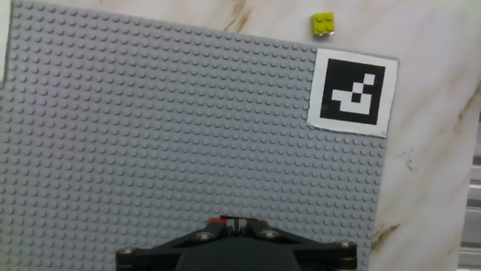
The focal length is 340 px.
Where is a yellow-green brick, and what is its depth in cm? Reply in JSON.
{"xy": [321, 19], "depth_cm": 27.3}
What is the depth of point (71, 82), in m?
0.265
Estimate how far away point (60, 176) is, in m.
0.267
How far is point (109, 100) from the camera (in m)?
0.267
